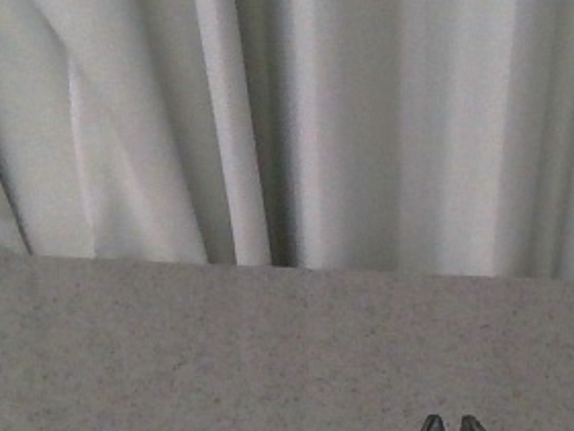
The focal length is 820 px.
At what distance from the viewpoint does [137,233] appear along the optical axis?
0.697 metres

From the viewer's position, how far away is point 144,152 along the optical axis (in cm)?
64.0

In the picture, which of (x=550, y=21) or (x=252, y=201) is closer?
(x=550, y=21)

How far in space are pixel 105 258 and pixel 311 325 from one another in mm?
204

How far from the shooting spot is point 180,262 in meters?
0.691

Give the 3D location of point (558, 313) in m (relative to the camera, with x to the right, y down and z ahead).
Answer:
(0.207, 0.075, 0.601)

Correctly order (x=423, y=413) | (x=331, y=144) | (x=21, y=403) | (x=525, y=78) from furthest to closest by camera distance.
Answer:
(x=331, y=144), (x=525, y=78), (x=21, y=403), (x=423, y=413)

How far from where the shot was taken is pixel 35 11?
0.629m

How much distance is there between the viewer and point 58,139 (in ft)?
2.225

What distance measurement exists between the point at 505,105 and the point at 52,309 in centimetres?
37.5

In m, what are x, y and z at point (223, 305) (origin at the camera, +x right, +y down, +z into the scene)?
(-0.048, 0.070, 0.631)

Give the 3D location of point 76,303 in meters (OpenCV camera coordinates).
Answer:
(-0.161, 0.069, 0.644)

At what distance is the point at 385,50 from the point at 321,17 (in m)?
0.070

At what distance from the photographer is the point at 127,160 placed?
0.649 m

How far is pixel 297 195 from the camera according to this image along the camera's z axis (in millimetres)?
666

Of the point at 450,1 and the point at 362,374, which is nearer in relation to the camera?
the point at 362,374

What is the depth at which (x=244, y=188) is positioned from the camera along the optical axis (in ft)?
2.127

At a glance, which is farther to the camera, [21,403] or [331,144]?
[331,144]

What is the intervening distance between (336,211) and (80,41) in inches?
9.10

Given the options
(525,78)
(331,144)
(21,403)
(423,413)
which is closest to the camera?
(423,413)

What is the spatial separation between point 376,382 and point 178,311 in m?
0.171

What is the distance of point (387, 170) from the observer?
2.224 ft

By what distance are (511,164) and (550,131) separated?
47 mm
